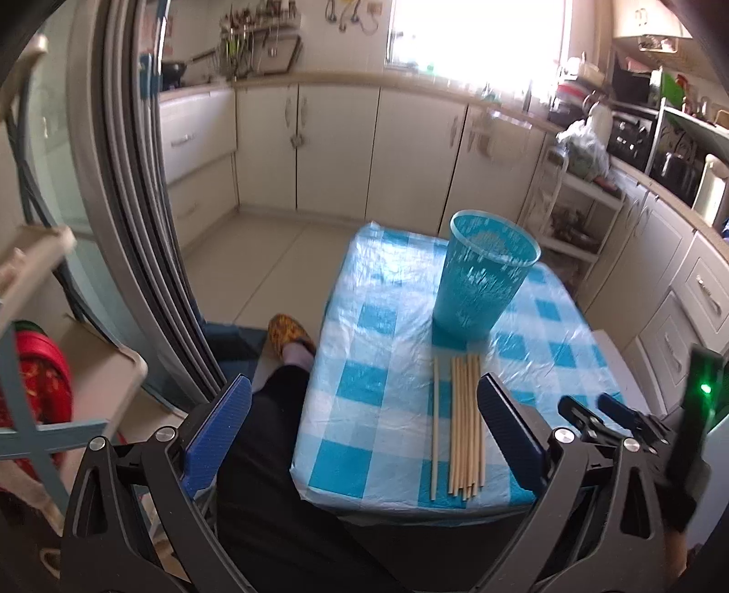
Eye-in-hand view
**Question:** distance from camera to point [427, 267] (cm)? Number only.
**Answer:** 52.9

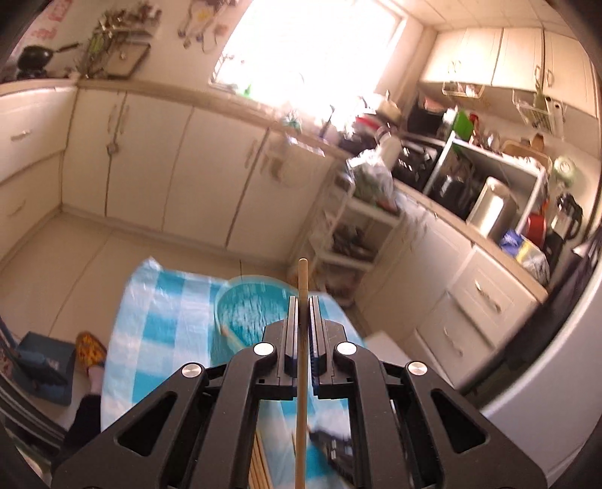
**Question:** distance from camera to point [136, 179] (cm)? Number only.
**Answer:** 90.5

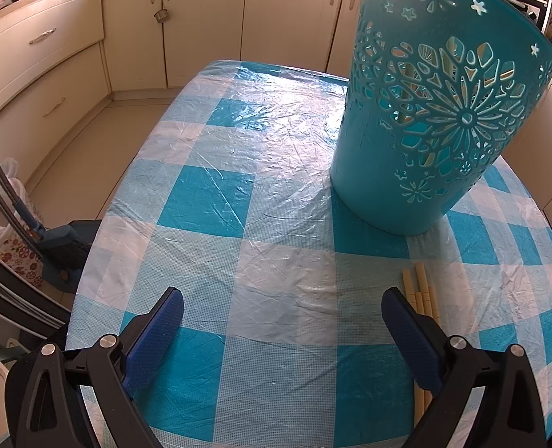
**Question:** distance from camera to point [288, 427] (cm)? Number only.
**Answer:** 8.5

